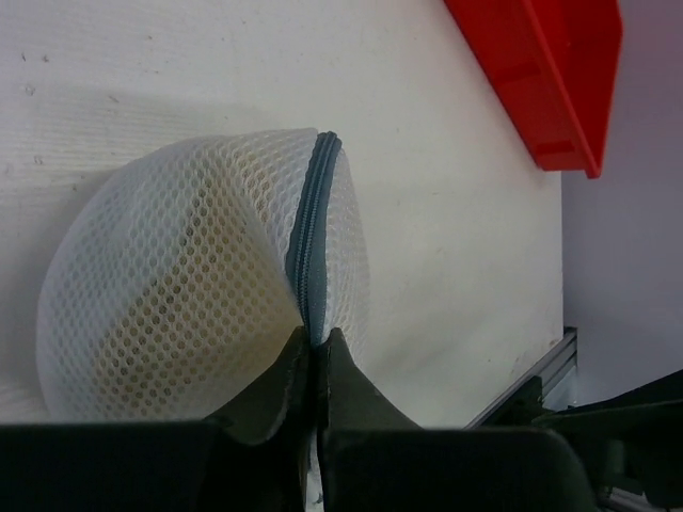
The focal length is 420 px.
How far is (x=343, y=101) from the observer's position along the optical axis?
1.052 feet

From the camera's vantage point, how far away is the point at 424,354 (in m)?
0.420

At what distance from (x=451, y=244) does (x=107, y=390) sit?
364 millimetres

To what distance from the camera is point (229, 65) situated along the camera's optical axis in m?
0.251

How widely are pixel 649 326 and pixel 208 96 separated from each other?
0.766 m

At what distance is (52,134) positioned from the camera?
7.42 inches

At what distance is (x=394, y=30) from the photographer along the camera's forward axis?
36.2 centimetres

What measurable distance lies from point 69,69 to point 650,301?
81.4 cm

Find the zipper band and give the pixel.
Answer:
[310,241]

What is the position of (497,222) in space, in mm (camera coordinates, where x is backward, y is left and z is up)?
(-527, -190, 47)

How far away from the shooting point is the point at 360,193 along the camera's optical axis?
33.9 cm

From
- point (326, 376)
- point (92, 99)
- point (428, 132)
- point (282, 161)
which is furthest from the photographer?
point (428, 132)

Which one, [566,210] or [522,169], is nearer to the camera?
[522,169]

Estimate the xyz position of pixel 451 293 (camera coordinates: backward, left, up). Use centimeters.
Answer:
(-45.3, -11.3, -3.7)

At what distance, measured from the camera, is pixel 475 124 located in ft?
1.553

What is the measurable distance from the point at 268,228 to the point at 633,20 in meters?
0.777

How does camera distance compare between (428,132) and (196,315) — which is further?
(428,132)

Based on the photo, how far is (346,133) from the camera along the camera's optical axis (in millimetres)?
325
